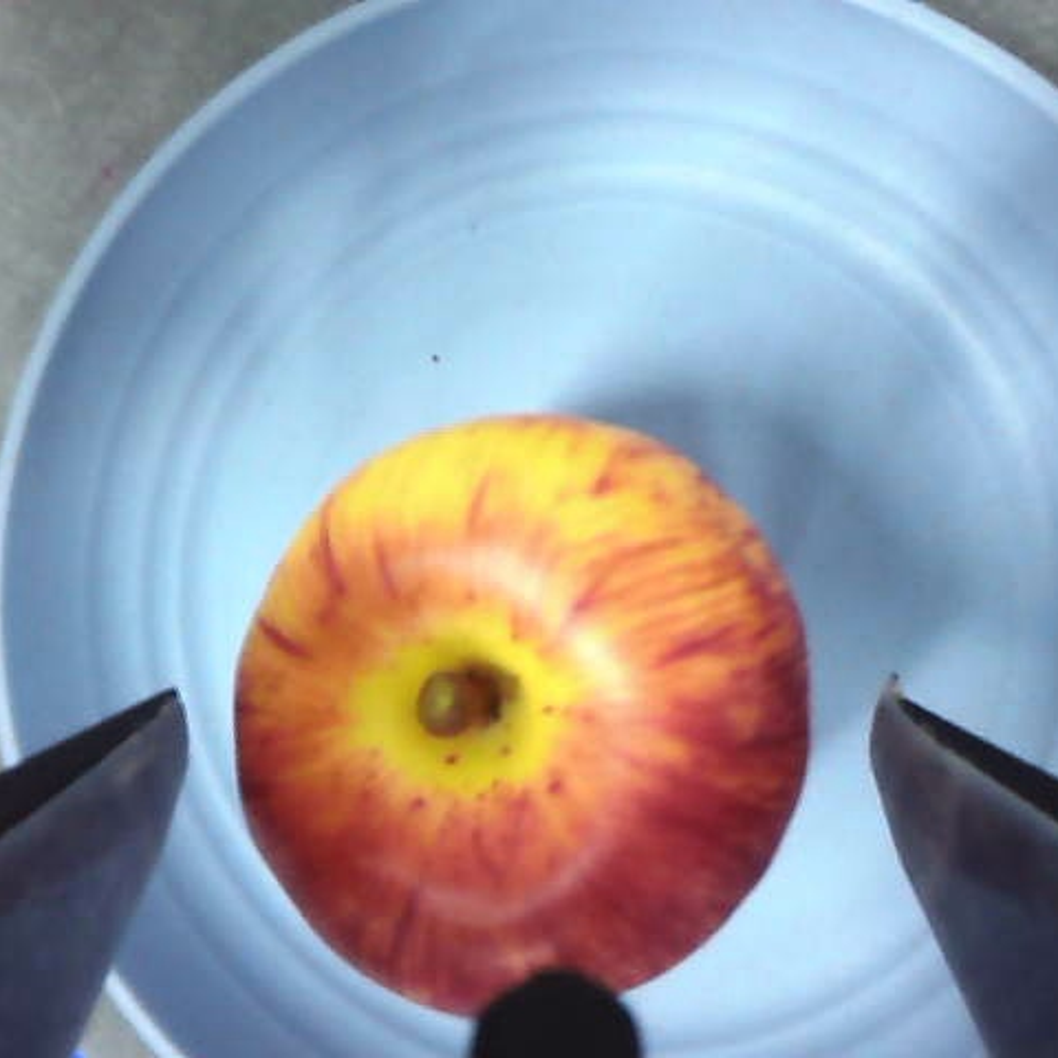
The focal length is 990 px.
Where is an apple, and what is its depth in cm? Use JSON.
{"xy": [521, 677], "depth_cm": 10.8}
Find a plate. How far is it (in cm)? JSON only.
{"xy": [801, 241], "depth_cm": 15.5}
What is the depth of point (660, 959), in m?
0.109
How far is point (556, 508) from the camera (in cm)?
10.8
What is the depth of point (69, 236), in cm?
19.0
